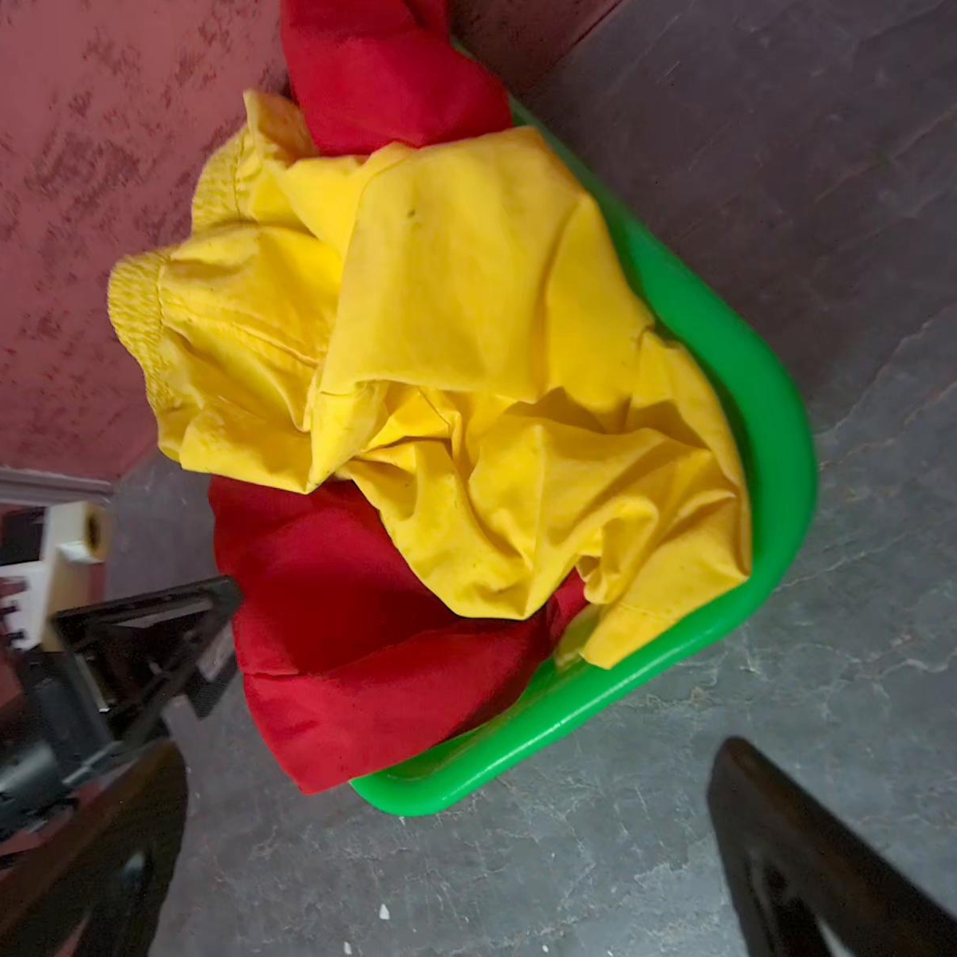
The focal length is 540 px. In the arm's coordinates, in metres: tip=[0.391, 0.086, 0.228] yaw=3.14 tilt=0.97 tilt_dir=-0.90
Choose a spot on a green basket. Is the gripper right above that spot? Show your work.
Green basket: pixel (415, 789)
Spot straight below the gripper: (749, 666)
Gap right in the image ~ -0.113 m
Gap up in the image ~ -0.046 m
Image right, in the arm's axes = (cos(yaw), sin(yaw)) = (cos(3.14), sin(3.14)) = (-1.000, 0.002)
Image up, in the arm's axes = (-sin(yaw), cos(yaw)) = (-0.002, -1.000)
Move = gap right * image right + gap up * image up = -0.113 * (-1.000, 0.002) + (-0.046) * (-0.002, -1.000) = (0.113, 0.046) m
Goal = tip + move = (0.391, 0.086) + (0.113, 0.046) = (0.504, 0.132) m
Distance to move = sqrt(0.113**2 + 0.046**2) = 0.122 m
Lined up (within 0.02 m)? 0.122 >= 0.02, so no
